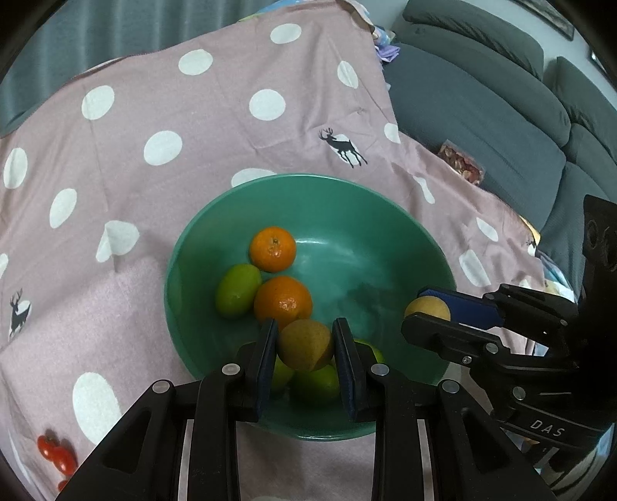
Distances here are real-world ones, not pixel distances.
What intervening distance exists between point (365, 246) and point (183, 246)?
0.172 m

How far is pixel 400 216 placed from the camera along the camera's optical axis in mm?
198

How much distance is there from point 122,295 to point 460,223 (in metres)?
0.496

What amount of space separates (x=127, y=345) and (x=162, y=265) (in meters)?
0.078

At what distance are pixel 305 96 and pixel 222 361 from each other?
442 mm

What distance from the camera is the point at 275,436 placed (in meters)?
0.136

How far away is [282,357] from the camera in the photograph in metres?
0.105

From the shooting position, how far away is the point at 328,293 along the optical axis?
0.227 m

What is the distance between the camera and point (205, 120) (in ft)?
1.077

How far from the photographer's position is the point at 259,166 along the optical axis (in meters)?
0.329

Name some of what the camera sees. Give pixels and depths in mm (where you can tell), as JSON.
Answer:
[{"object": "snack packet", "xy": [461, 164], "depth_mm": 420}, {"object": "green bowl", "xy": [385, 215], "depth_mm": 208}, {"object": "brown-yellow round fruit", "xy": [305, 343], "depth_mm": 102}, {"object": "grey sofa", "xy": [501, 108]}]

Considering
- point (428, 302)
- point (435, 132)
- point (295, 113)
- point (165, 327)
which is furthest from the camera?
point (435, 132)

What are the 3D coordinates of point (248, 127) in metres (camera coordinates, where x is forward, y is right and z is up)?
(0.354, -0.099, 0.234)

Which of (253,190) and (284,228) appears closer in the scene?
(253,190)

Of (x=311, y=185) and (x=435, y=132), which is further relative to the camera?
(x=435, y=132)

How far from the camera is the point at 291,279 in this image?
182 mm

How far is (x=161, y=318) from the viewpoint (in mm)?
156

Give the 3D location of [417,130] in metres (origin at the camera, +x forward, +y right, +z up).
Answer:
(0.469, 0.270, 0.325)
